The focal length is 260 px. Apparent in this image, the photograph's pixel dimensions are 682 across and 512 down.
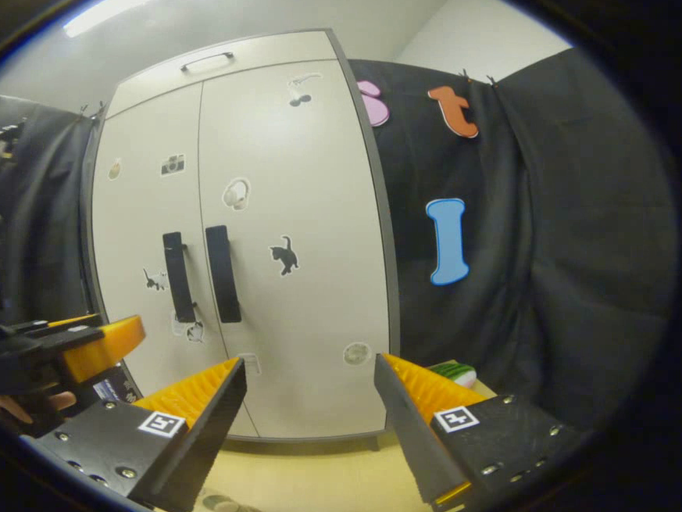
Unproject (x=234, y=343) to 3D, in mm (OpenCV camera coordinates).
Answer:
(-153, 148, 322)

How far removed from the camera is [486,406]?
7.0 centimetres

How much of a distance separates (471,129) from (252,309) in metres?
0.97

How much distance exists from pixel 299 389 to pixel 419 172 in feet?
2.42

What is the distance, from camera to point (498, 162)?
2.458 ft

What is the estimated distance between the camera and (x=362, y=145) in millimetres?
329

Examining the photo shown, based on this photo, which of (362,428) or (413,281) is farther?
(413,281)

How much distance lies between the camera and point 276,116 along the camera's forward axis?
0.31 m

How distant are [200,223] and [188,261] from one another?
0.215 ft

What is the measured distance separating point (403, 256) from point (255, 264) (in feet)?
1.76

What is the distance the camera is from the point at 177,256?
25.6 cm

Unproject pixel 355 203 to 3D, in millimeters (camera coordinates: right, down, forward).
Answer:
(21, -80, 331)

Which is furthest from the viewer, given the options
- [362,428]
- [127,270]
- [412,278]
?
[412,278]

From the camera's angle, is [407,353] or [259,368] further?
[407,353]

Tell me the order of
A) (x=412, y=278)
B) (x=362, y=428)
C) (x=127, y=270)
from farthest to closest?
(x=412, y=278), (x=362, y=428), (x=127, y=270)

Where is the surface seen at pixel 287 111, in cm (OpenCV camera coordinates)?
(-7.3, -25.1, 31.4)

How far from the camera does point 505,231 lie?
0.78m

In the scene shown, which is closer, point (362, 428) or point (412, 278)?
point (362, 428)

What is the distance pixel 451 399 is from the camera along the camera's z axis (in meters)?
0.09

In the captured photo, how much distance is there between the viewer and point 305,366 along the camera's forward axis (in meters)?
0.34

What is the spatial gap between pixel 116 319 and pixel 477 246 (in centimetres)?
101.3

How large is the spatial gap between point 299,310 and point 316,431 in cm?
28.6

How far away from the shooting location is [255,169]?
1.027 feet
